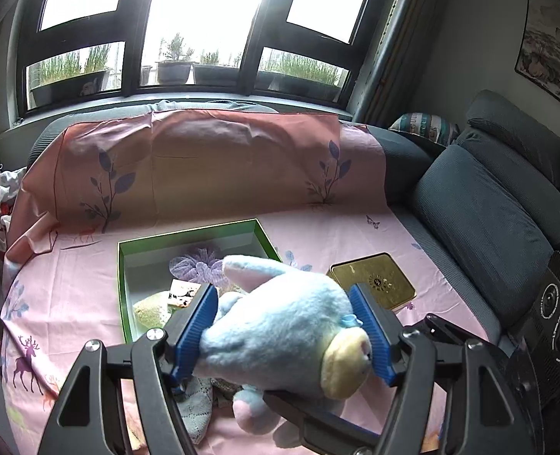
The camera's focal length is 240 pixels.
is the camera less than 20 inches away from the surface at (289, 167)
no
Find the distance between the pink sheet near (325, 237) and the camera. In inches, please. Roughly is fine. Digits only.
23
the gold-lidded tin near (374, 281) or the surface at (224, 39) nearer to camera
gold-lidded tin near (374, 281)
Quick one: depth of the surface at (186, 61), in inches? Roughly is fine. Digits only.
35
Estimate the camera's range to the surface at (359, 186). In inches, please. Roughly is fine. Digits only.
28
